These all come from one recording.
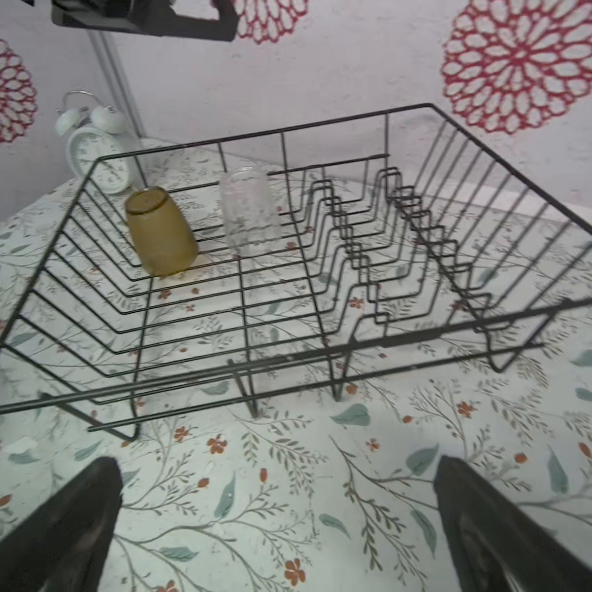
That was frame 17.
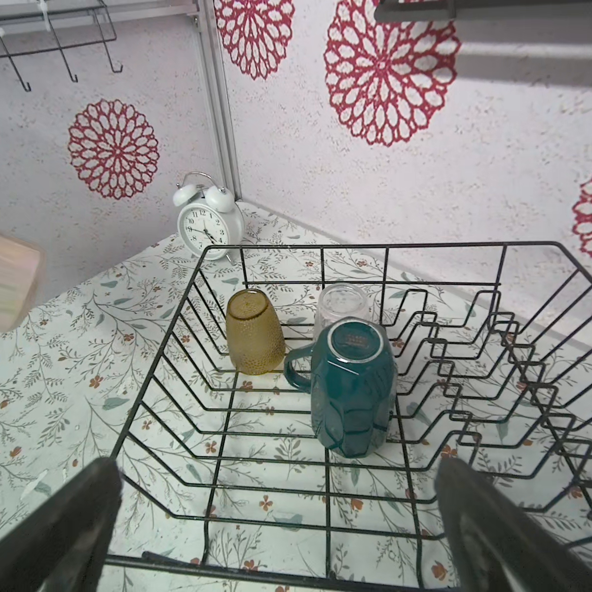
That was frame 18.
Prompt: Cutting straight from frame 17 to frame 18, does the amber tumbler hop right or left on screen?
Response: right

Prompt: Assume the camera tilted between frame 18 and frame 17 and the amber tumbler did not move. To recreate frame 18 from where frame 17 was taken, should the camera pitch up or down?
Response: up

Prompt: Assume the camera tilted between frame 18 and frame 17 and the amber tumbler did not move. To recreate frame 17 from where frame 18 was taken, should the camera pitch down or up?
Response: down

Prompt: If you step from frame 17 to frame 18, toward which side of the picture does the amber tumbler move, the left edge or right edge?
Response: right edge

